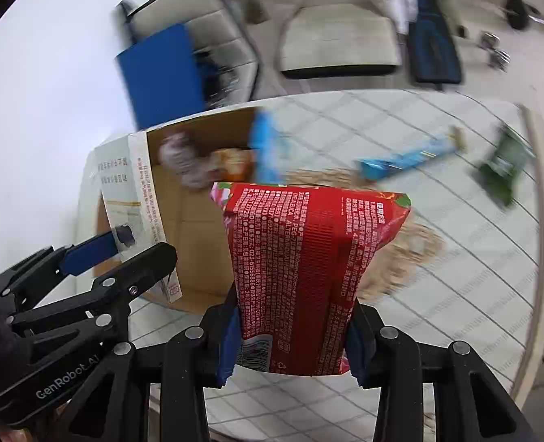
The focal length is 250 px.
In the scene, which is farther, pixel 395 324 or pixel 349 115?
pixel 349 115

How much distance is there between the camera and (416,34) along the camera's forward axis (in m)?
0.841

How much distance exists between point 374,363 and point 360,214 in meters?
0.051

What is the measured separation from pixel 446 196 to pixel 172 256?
0.374 metres

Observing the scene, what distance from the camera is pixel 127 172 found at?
138 mm

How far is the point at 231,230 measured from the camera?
0.086 metres

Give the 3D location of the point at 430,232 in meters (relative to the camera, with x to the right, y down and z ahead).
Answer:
(0.236, 0.018, 0.321)

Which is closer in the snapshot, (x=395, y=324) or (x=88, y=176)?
(x=395, y=324)

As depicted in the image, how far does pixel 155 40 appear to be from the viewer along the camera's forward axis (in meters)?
0.640

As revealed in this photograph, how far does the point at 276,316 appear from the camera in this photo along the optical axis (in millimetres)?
94

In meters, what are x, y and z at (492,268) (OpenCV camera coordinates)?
(0.342, 0.075, 0.273)

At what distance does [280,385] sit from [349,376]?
0.127m

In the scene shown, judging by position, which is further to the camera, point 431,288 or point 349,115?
point 349,115

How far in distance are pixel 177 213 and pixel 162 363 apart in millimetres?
429

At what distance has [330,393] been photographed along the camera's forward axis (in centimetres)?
34.8

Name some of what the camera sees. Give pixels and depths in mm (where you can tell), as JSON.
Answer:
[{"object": "red packet", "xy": [304, 269], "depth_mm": 84}, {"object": "cardboard box", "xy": [195, 229], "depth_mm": 442}, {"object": "blue wrapper", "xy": [406, 158], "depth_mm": 334}, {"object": "green packet", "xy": [503, 164]}, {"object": "pale carton", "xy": [130, 197], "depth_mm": 145}]

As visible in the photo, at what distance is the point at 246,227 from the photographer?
0.084 meters

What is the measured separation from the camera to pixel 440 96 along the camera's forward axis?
324 mm
